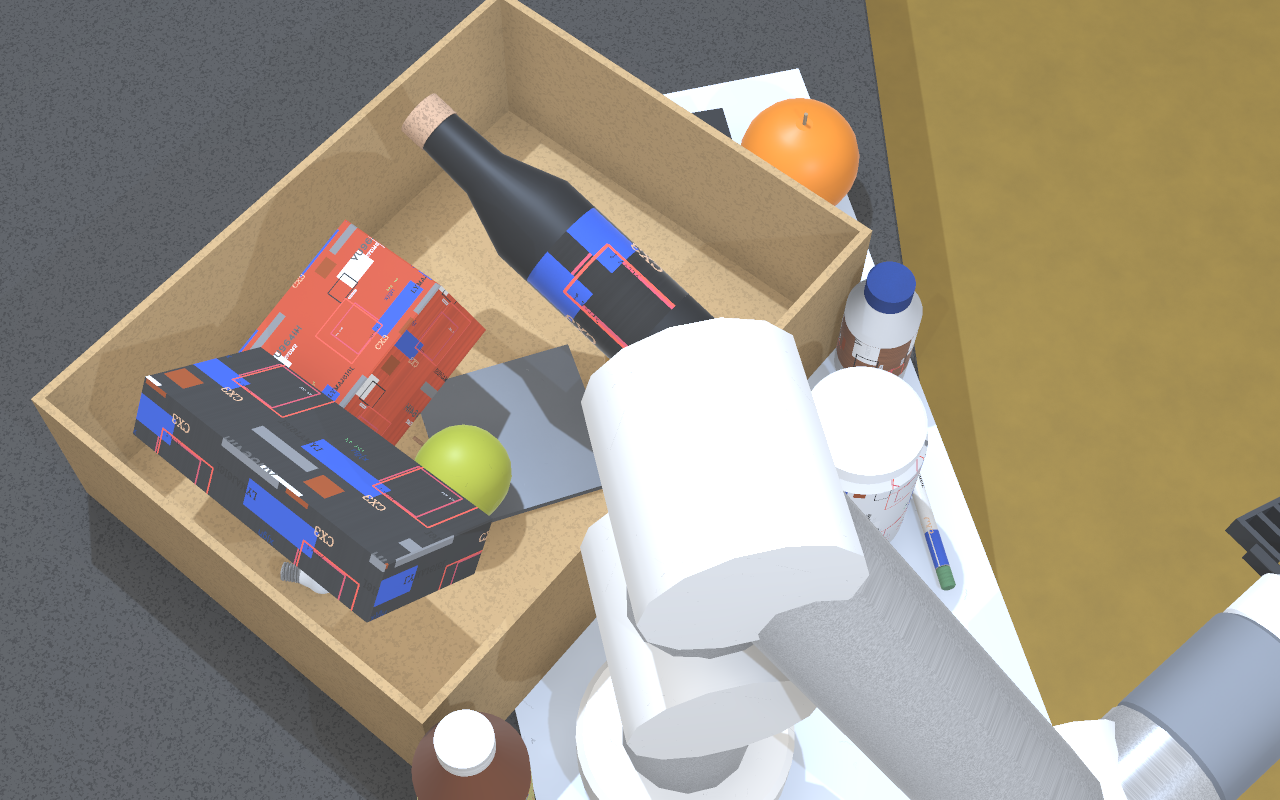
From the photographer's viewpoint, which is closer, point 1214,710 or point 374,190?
point 1214,710

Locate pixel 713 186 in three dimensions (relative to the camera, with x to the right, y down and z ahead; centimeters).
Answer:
(4.8, -13.8, 112.0)

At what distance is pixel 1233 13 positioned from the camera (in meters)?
2.288

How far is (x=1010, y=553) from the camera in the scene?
6.243 ft

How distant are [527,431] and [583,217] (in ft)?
0.541

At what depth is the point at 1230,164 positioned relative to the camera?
2.167 meters

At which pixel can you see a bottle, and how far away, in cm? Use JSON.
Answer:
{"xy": [880, 321], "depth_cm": 106.2}

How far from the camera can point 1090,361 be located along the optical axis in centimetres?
202.4

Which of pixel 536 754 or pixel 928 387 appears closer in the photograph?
pixel 536 754

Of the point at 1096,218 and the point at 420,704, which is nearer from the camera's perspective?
the point at 420,704

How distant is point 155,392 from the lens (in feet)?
3.073

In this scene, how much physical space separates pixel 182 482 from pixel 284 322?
5.24 inches

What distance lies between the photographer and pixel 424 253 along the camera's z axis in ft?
3.844

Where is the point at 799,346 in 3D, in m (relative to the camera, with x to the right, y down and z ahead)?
(0.098, -0.033, 1.065)

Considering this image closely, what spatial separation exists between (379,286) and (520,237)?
9.2 cm

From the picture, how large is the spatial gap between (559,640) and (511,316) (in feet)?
0.795

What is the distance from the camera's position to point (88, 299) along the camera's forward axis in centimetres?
115.5

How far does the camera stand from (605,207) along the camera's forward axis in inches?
46.95
